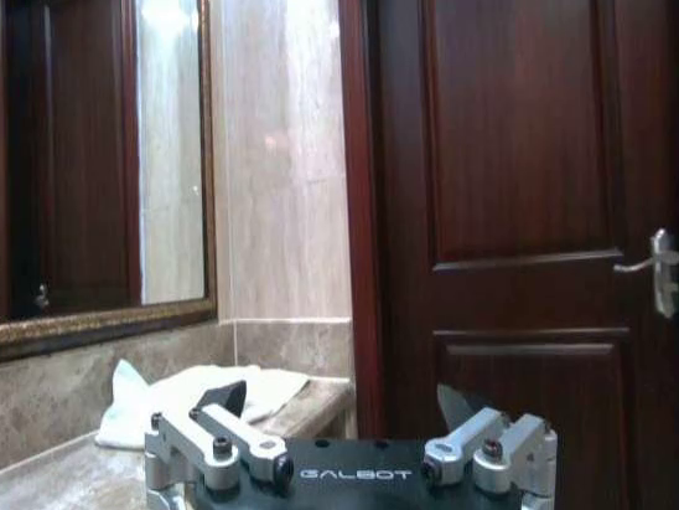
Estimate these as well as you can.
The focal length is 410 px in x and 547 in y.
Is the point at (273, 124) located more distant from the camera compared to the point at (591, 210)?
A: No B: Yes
B
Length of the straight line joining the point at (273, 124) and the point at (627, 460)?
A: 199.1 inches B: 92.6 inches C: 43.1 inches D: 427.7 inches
C
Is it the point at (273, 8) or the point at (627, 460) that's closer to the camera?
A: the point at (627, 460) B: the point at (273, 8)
A
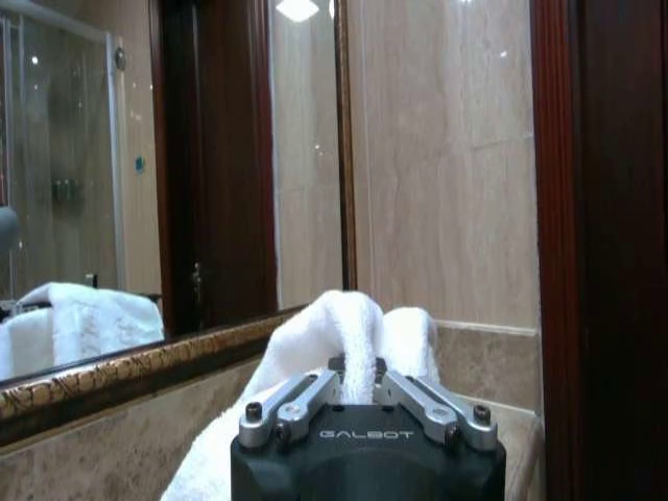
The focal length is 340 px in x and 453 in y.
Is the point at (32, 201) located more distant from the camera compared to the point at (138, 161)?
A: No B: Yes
B
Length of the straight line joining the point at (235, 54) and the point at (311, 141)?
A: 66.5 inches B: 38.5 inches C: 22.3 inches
C
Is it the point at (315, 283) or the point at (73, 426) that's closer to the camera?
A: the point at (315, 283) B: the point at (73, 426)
B
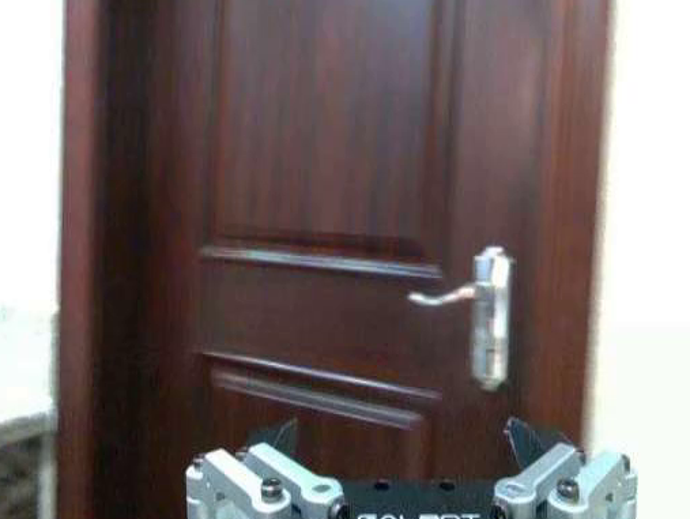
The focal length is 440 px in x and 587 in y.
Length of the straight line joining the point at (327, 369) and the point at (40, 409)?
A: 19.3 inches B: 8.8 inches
A
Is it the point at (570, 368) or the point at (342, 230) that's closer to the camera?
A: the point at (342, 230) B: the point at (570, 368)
B
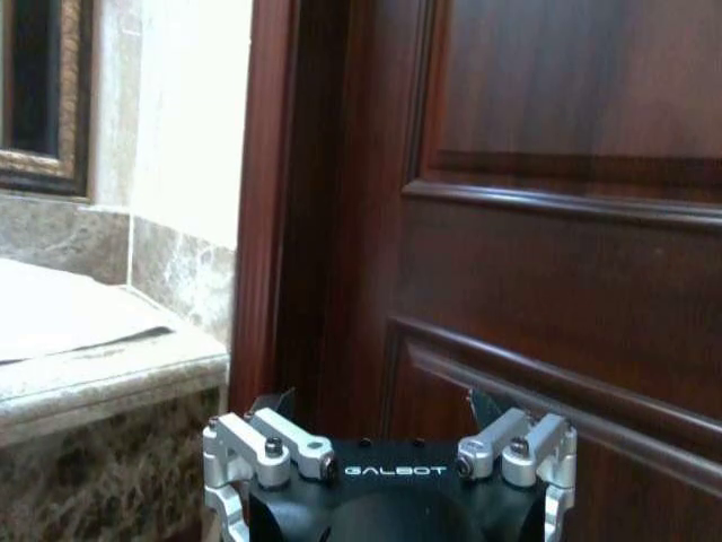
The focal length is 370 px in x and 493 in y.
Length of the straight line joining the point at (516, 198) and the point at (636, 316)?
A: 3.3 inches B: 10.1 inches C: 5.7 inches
C
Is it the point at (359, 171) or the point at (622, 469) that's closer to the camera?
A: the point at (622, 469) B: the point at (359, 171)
A
